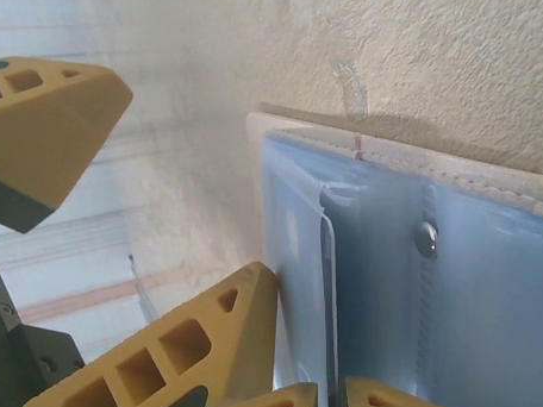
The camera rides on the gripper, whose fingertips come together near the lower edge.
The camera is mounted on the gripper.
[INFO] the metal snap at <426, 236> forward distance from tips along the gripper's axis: 1 cm
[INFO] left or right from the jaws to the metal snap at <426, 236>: Right
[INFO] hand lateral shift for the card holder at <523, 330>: Right by 3 cm
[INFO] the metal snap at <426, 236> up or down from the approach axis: Up
